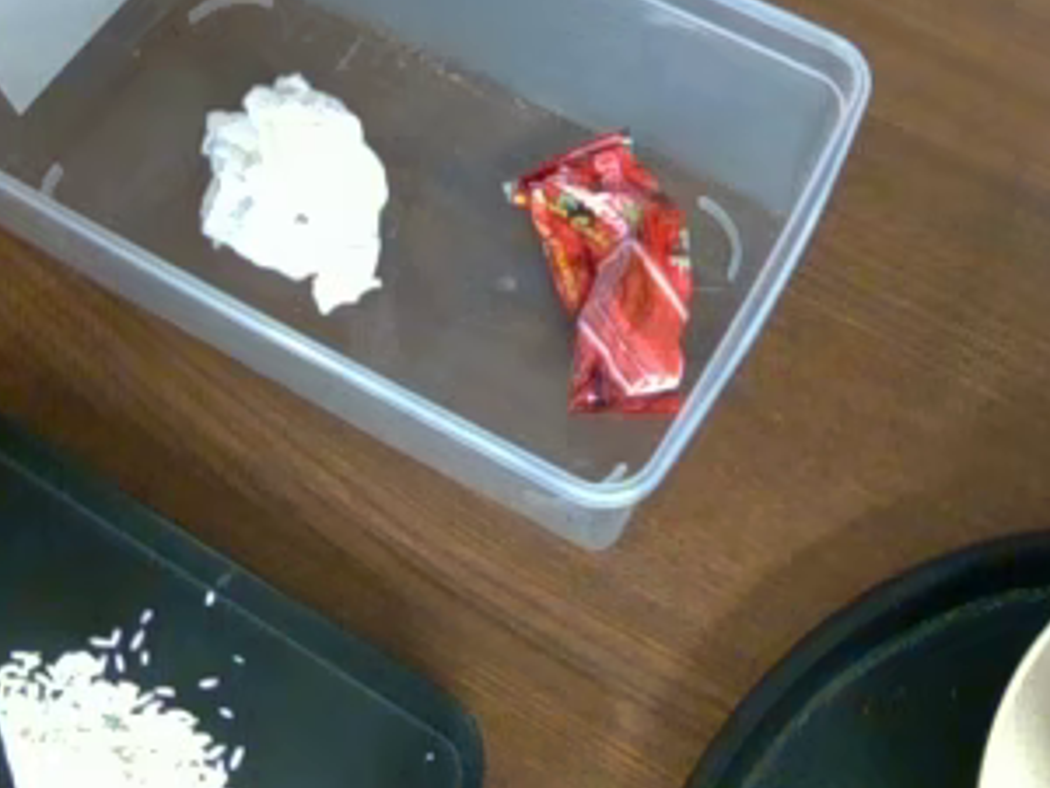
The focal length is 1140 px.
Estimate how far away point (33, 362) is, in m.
0.439
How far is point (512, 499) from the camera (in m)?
0.393
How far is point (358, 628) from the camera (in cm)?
39.5
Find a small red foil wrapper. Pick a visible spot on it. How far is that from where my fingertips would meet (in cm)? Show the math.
Where the fingertips would meet: pixel (560, 741), depth ≈ 9.5 cm
Small red foil wrapper: pixel (610, 225), depth ≈ 42.7 cm
Forward = object depth - fingertip depth = 42.7 - 9.5 = 33.2 cm
Right of the fingertips ≈ 1.5 cm
Down from the fingertips ≈ -7.6 cm
Straight-line distance = sqrt(forward^2 + right^2 + down^2) = sqrt(33.2^2 + 1.5^2 + (-7.6)^2) = 34.1 cm
